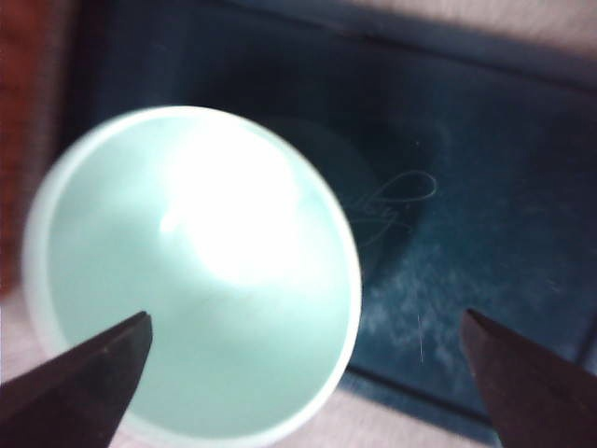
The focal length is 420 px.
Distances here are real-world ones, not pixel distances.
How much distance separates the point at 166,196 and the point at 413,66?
117 millimetres

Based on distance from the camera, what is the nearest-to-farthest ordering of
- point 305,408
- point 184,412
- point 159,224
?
point 305,408, point 184,412, point 159,224

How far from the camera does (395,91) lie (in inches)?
6.80

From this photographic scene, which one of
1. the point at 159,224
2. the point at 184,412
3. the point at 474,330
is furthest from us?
the point at 159,224

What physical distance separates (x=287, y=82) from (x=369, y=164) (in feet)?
0.164

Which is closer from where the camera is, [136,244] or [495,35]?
[495,35]

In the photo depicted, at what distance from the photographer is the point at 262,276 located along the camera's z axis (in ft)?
0.656

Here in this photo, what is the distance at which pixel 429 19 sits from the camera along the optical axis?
0.166 m

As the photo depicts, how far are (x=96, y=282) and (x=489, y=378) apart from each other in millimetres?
148

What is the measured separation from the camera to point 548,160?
16.5cm

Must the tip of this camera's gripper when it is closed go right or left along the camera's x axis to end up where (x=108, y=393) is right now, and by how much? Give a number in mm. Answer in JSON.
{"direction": "left", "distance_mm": 48}

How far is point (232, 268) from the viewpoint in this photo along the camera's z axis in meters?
0.202

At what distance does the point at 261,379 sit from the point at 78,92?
0.521 ft

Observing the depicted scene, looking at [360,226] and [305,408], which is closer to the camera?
[305,408]

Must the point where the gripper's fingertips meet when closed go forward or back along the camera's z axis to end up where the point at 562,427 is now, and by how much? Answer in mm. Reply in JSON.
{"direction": "back", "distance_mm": 42}

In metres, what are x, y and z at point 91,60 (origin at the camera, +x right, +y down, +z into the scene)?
(-0.100, -0.076, 0.198)

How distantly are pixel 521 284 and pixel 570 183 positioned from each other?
1.74 inches

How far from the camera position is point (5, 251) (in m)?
0.217

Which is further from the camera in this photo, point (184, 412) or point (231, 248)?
point (231, 248)

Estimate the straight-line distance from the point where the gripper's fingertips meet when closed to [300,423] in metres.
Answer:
0.047

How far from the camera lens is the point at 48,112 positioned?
211 mm

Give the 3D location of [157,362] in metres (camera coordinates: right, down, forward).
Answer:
(-0.063, 0.059, 0.178)

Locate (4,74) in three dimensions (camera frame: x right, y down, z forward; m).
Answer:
(-0.125, -0.062, 0.174)

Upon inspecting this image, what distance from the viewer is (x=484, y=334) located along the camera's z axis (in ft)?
0.350

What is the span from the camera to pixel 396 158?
17.7 centimetres

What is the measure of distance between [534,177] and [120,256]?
0.173 m

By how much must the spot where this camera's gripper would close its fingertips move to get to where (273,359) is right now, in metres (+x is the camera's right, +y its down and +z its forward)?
(-0.014, 0.027, 0.052)
